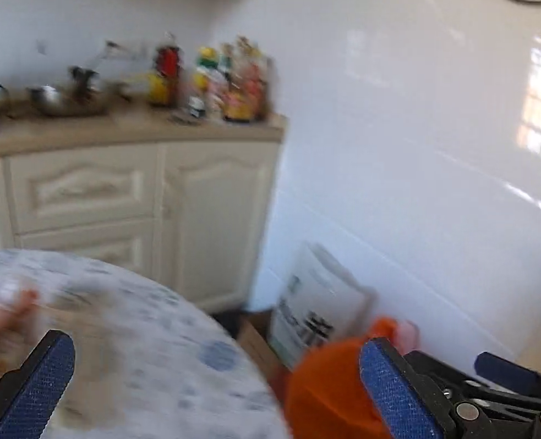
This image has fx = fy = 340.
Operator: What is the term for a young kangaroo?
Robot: A joey.
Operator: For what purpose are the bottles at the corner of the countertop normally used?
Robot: Bottles are normally used for storing and pouring liquids.
Operator: Please tell me whether point (407, 391) or point (96, 37) is farther from the camera.
Robot: Point (96, 37)
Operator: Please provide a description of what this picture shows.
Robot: The picture shows a slightly blurred kitchen scene with pale cabinets beneath a counter holding bottles, a table with a blue and white patterned surface, and an orange item near a white wall, with parts of a gripper visible at the lower edge.
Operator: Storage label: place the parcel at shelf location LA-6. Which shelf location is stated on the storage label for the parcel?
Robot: Shelf location LA-6.
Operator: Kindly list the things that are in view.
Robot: Pale cabinets, a countertop, bottles, a metal pan, a patterned table surface, a white bag, an orange item and parts of a gripper are in view.
Operator: Work out which of the counter at (49, 138) and point (226, 236) is closer to the camera.
Robot: The counter at (49, 138)
